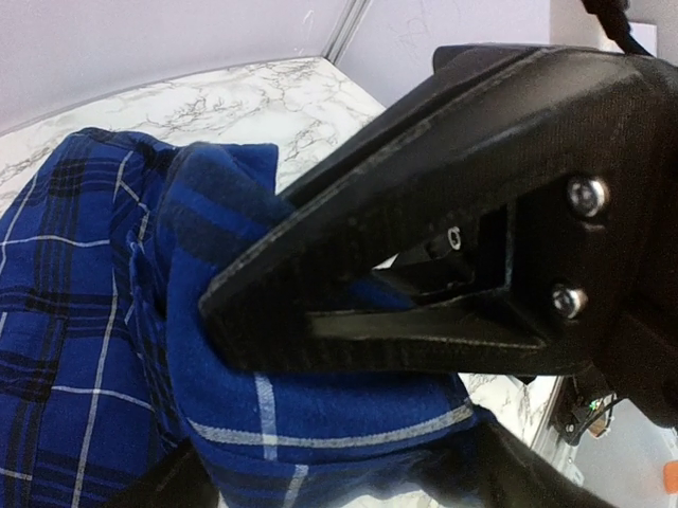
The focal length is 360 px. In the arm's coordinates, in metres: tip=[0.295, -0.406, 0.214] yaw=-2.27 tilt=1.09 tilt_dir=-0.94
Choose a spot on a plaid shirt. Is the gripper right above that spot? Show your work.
Plaid shirt: pixel (123, 227)
Where the gripper would land: (349, 446)
Gap right in the image ≈ -0.131 m
Gap up in the image ≈ 0.157 m
Image right, in the arm's axes = (cos(yaw), sin(yaw)) = (cos(-2.27), sin(-2.27)) = (-0.644, -0.765)
Image up, in the arm's axes = (-sin(yaw), cos(yaw)) = (0.765, -0.644)
Move = gap right · image right + gap up · image up = -0.131 · (-0.644, -0.765) + 0.157 · (0.765, -0.644) = (0.204, -0.001) m
Goal = tip + move = (0.295, -0.406) + (0.204, -0.001) = (0.499, -0.407) m
Length of the move = √(0.204² + (-0.001)²) = 0.204 m
Lined up (within 0.02 m)? 0.204 ≥ 0.02, so no
